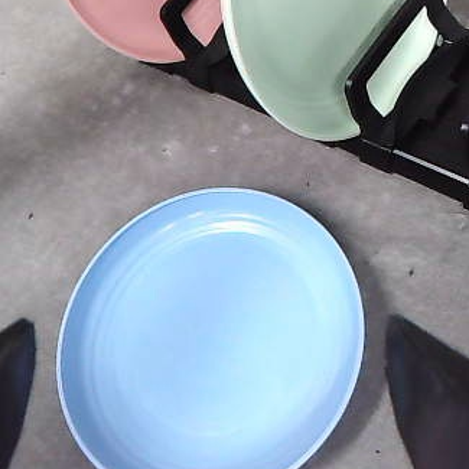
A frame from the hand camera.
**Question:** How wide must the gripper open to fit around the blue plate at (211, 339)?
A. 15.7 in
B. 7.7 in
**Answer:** B. 7.7 in

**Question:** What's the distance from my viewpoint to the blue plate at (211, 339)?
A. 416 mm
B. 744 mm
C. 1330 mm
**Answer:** A. 416 mm

